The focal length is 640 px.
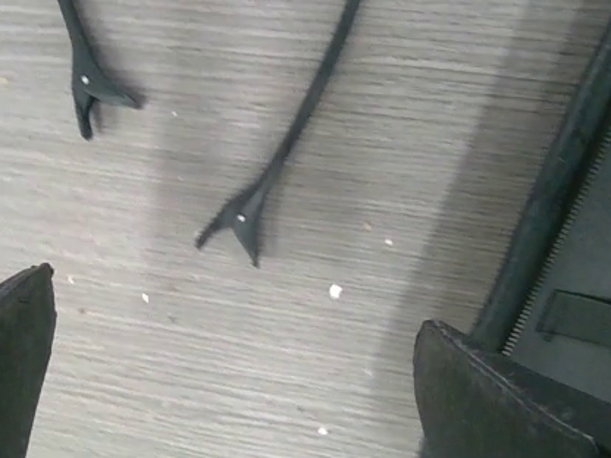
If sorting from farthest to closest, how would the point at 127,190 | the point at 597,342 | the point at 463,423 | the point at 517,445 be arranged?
1. the point at 127,190
2. the point at 597,342
3. the point at 463,423
4. the point at 517,445

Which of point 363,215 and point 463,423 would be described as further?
point 363,215

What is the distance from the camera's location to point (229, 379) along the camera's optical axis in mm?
270

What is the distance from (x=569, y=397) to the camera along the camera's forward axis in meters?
0.100

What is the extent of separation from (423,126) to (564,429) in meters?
0.174

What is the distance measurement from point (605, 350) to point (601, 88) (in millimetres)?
98

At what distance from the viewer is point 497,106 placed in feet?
0.798

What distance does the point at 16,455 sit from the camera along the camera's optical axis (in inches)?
4.84

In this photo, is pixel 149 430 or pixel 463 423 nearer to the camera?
pixel 463 423

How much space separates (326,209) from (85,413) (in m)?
0.144

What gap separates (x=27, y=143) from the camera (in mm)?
260

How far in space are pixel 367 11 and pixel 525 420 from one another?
0.182m

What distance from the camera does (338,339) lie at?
0.263 meters

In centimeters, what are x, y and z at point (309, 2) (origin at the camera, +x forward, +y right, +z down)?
(24.2, 0.1, -8.4)

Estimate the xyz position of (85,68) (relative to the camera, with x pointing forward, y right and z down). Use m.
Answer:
(0.239, -0.084, -0.062)

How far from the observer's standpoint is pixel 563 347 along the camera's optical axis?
0.753ft

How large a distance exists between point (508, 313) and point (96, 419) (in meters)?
0.185

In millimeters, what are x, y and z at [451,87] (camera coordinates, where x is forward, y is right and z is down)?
(243, 53, -52)

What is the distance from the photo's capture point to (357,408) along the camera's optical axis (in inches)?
10.53

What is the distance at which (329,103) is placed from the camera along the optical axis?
0.248m

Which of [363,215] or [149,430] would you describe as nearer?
[363,215]

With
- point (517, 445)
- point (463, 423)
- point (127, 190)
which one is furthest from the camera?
point (127, 190)

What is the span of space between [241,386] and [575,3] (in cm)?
19.3
